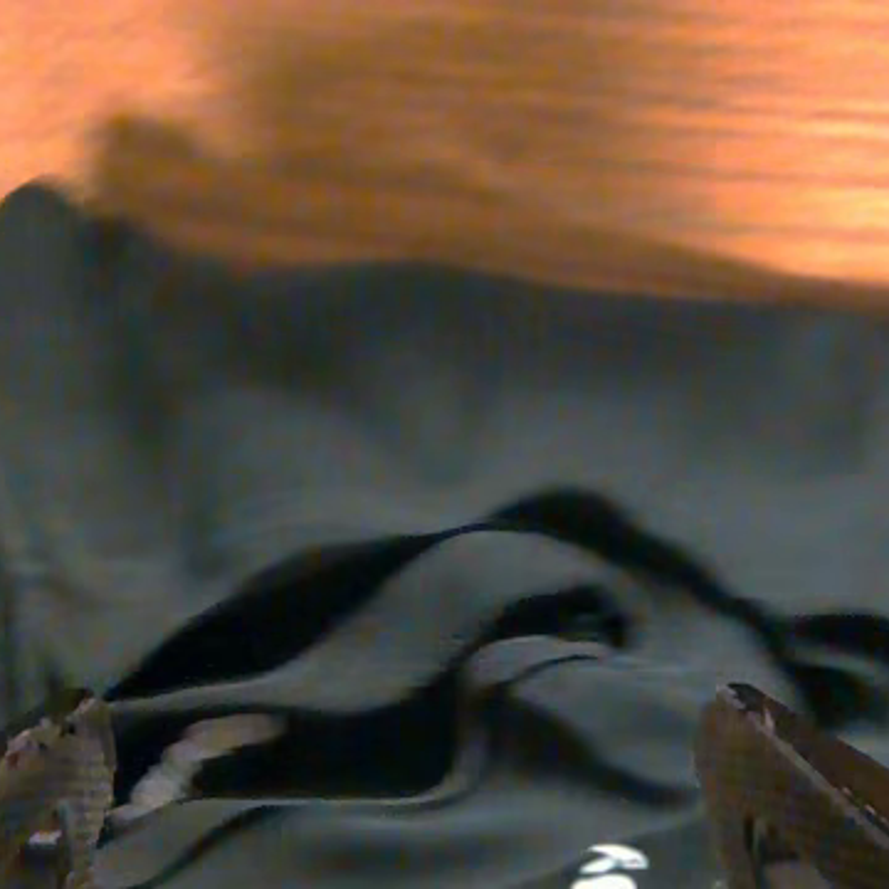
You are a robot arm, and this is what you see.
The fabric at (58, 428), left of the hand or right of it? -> left
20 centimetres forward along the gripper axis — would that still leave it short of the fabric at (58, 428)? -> No
